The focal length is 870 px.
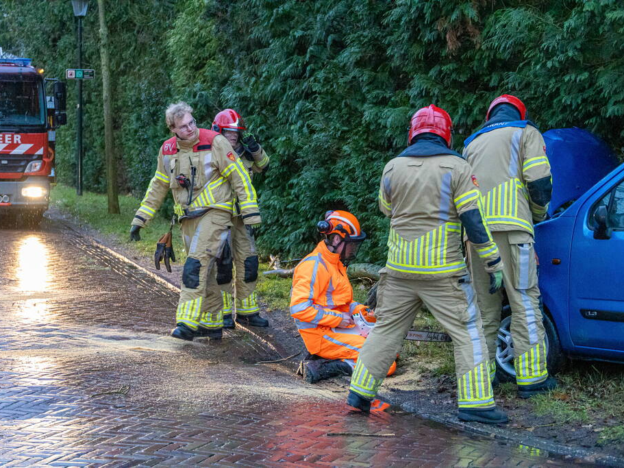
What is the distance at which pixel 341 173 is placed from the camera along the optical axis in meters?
10.4

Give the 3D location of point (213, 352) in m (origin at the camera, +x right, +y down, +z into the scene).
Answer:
(-0.83, 1.00, 7.30)

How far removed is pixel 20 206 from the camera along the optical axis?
650 inches

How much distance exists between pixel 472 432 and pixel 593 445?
69cm

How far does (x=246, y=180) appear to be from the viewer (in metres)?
7.68

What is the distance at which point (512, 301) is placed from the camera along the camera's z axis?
5.87m

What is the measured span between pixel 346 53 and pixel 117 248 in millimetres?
6294

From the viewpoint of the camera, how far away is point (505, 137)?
587cm

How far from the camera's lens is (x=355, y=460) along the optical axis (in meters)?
4.61

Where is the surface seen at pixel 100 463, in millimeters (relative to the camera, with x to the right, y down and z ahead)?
(-1092, 1184, 4467)

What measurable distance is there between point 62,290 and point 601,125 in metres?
6.24

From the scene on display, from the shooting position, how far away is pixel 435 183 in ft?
17.2

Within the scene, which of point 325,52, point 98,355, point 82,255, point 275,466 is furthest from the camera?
point 82,255

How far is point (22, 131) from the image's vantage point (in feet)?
53.4

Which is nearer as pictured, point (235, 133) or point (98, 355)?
point (98, 355)

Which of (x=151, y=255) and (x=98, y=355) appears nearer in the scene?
(x=98, y=355)

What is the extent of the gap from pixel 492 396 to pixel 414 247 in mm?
1035

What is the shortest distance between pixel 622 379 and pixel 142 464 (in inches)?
132

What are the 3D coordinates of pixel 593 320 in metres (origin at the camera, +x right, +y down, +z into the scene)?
(1.84, 0.57, 5.73)

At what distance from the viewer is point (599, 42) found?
7.17m

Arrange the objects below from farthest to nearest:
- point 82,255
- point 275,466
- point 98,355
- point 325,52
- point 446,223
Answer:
point 82,255, point 325,52, point 98,355, point 446,223, point 275,466

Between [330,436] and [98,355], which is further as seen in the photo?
[98,355]

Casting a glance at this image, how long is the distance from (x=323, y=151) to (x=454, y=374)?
499 centimetres
